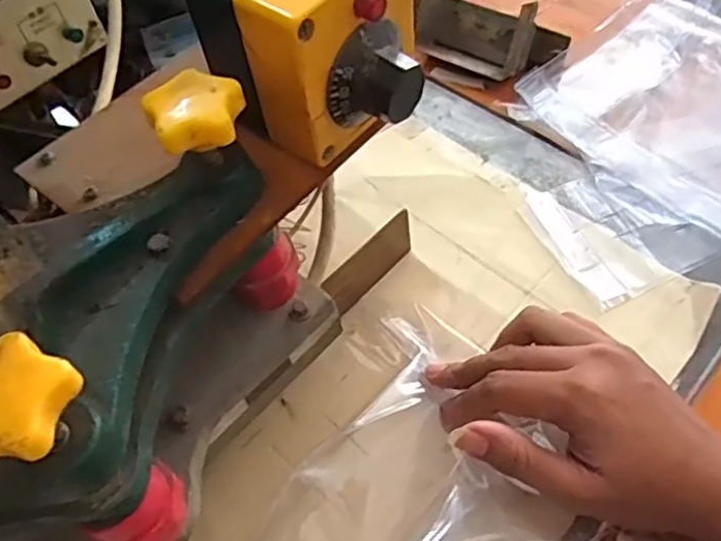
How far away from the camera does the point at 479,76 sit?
21.59 inches

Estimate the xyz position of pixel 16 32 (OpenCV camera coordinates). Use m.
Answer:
(-0.225, -0.156, 0.437)

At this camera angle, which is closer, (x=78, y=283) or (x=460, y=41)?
(x=78, y=283)

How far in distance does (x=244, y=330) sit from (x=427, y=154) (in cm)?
24.4

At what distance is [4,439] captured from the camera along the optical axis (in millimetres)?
176

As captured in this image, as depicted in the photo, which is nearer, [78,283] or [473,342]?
[78,283]

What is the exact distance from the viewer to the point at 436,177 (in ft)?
1.61

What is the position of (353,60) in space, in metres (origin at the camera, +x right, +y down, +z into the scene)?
(-0.003, -0.085, 0.264)

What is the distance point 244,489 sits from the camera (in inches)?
14.88

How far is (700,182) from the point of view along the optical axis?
47.1cm

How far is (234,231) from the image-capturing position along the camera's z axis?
279mm

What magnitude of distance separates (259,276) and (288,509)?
0.467 ft

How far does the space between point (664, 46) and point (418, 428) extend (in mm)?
406

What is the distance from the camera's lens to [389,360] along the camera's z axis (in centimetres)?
42.0

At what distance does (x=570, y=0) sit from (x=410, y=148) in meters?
0.25

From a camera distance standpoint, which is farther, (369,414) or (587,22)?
(587,22)

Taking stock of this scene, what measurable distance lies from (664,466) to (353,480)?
0.17m

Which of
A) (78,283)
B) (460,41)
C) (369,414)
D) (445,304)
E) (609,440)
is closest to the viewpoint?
(78,283)

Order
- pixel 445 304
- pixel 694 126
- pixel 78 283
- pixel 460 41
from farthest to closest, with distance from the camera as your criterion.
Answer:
pixel 460 41 > pixel 694 126 > pixel 445 304 > pixel 78 283

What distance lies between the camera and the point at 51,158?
31.1 centimetres

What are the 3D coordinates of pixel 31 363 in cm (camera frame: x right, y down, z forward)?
(-9.1, 2.6, 18.6)

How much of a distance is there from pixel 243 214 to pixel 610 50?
439 mm

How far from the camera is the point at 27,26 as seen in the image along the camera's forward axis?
441 millimetres
